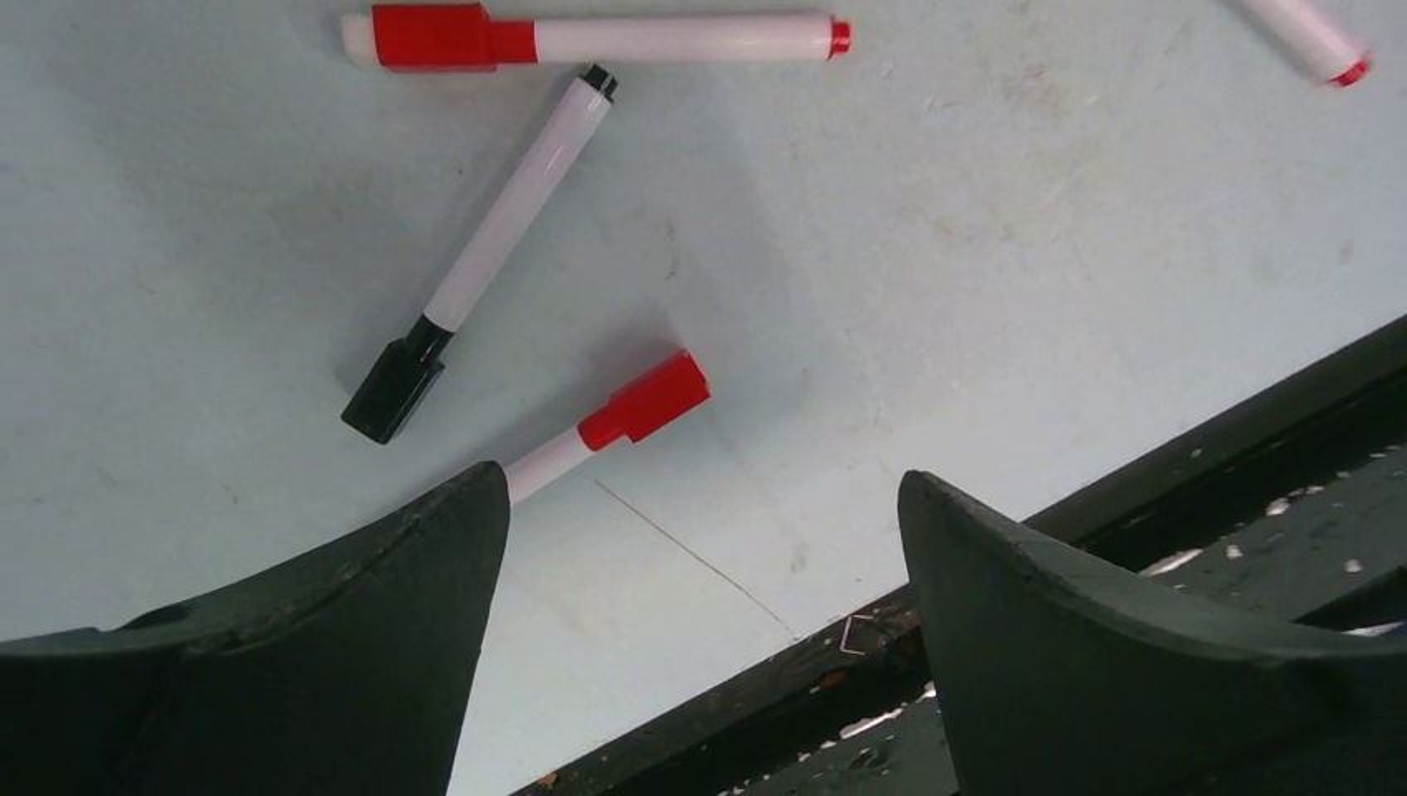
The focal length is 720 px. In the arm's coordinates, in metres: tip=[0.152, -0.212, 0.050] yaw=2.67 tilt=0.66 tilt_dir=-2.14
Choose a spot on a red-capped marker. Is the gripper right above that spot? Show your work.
Red-capped marker: pixel (1336, 58)
Spot straight below the gripper: (689, 430)
Gap right in the picture ≈ 0.155 m
Gap up in the picture ≈ 0.092 m
Picture right, in the arm's axes = (cos(yaw), sin(yaw)) = (cos(2.67), sin(2.67)) = (-0.891, 0.454)
Picture up, in the arm's axes = (-sin(yaw), cos(yaw)) = (-0.454, -0.891)
Move = gap right × picture right + gap up × picture up = 0.155 × (-0.891, 0.454) + 0.092 × (-0.454, -0.891) = (-0.180, -0.012) m
New position = tip + move = (0.152, -0.212) + (-0.180, -0.012) = (-0.028, -0.224) m
Distance to move = √((-0.180)² + (-0.012)²) = 0.180 m
Lined up (within 0.02 m)? 0.180 ≥ 0.02, so no
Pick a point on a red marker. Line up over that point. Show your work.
Red marker: pixel (412, 37)
Spot straight below the gripper: (689, 430)
Gap right in the picture ≈ -0.060 m
Gap up in the picture ≈ 0.093 m
Picture right, in the arm's axes = (cos(yaw), sin(yaw)) = (cos(2.67), sin(2.67)) = (-0.891, 0.454)
Picture up, in the arm's axes = (-sin(yaw), cos(yaw)) = (-0.454, -0.891)
Move = gap right × picture right + gap up × picture up = -0.060 × (-0.891, 0.454) + 0.093 × (-0.454, -0.891) = (0.011, -0.110) m
New position = tip + move = (0.152, -0.212) + (0.011, -0.110) = (0.163, -0.322) m
Distance to move = √(0.011² + (-0.110)²) = 0.111 m
Lined up already (within 0.02 m)? 0.111 ≥ 0.02, so no
